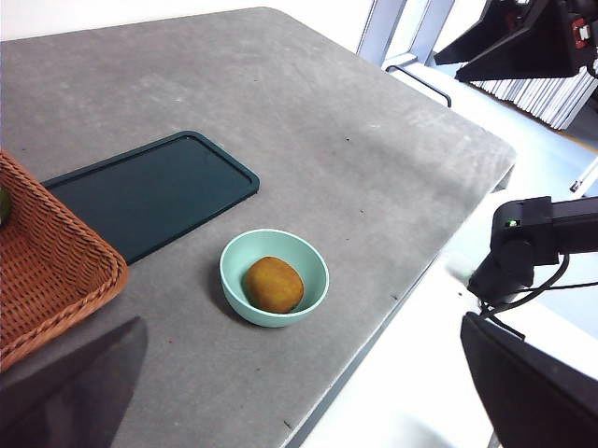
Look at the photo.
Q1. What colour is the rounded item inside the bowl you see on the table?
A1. The rounded item in the bowl is brown.

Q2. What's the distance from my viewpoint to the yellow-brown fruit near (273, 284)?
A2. approximately 0.459 meters

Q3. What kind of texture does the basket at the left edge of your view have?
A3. The basket has a woven texture.

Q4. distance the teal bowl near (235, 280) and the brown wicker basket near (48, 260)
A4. approximately 0.194 meters

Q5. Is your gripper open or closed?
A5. It is open.

